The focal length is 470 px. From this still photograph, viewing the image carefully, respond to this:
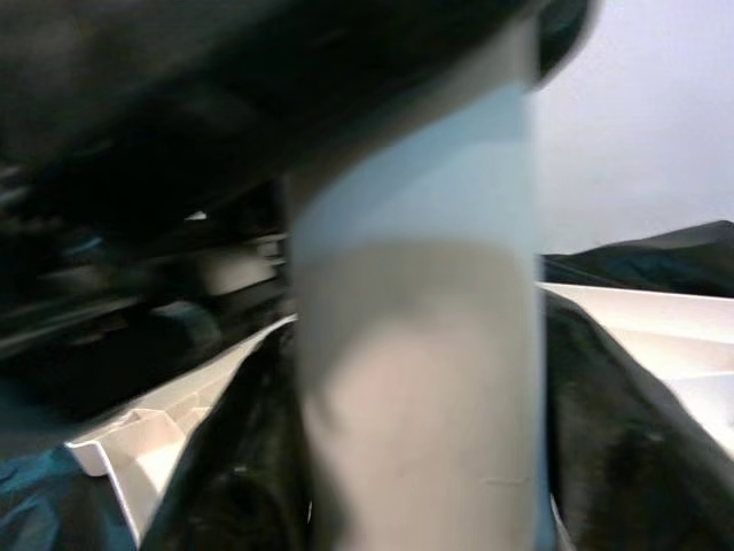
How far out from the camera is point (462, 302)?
6.1cm

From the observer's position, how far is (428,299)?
2.38 inches

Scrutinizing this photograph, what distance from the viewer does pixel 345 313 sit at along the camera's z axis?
0.204 feet

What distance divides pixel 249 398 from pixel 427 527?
30 millimetres

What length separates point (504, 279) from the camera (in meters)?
0.062

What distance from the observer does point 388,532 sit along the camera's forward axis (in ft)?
0.213

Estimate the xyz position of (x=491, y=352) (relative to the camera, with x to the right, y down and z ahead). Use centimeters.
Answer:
(1.7, 1.1, 6.3)

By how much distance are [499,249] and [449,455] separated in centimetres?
2.9

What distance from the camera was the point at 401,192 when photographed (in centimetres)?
6.0

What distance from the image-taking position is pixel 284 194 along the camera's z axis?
0.216 ft

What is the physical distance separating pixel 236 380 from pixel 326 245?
2.5cm

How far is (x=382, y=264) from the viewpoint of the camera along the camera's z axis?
0.199 ft

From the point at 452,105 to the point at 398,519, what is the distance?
2.21 inches

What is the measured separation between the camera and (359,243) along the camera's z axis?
0.201 feet

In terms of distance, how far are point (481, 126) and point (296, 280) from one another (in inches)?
1.30

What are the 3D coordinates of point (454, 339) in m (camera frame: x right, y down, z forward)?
(0.012, 0.009, 0.062)

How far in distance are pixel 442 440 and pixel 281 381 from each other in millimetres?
24

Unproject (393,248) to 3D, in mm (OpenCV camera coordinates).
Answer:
(3, -3, 60)
